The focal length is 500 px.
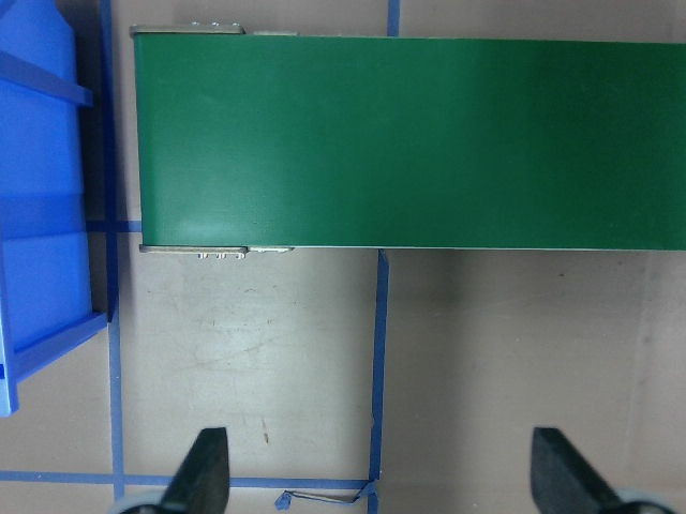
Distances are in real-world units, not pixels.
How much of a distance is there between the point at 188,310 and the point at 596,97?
373mm

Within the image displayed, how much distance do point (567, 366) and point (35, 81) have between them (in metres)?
0.487

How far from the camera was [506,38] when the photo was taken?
0.420 m

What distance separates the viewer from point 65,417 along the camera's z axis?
459 millimetres

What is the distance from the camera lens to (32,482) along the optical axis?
1.531 feet

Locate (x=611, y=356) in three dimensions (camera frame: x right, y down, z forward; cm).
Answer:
(24.5, 9.0, 45.9)

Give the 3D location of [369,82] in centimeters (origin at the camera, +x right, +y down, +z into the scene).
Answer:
(1.7, -12.7, 35.7)

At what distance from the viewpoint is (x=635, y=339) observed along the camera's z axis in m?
0.457

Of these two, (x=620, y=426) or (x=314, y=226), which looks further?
(x=620, y=426)

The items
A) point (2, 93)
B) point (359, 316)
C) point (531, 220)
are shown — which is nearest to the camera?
point (2, 93)

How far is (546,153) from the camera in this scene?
0.366 meters

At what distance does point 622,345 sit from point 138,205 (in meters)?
0.454

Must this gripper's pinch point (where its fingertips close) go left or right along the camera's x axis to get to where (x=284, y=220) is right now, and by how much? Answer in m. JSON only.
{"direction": "left", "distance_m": 0.058}

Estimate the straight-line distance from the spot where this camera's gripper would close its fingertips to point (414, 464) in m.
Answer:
0.342

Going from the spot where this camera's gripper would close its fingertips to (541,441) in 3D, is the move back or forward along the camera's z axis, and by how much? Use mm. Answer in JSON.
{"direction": "back", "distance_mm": 22}

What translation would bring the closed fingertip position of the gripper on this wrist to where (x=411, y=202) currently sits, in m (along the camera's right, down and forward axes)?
(0.036, -0.099, 0.207)

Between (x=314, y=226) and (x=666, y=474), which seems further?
(x=666, y=474)

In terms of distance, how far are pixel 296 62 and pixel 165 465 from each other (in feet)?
1.238

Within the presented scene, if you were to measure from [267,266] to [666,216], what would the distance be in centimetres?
32.0

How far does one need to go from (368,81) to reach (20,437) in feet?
1.462

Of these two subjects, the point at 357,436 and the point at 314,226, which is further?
the point at 357,436

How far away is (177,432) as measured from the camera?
1.518ft

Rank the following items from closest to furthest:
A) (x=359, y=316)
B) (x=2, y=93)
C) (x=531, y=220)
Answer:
(x=2, y=93), (x=531, y=220), (x=359, y=316)

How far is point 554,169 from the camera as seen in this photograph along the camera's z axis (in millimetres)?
368

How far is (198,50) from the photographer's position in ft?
1.152

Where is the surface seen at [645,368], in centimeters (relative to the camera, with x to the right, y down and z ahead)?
(27.9, 10.2, 46.1)

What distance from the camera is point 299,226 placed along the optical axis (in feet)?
1.206
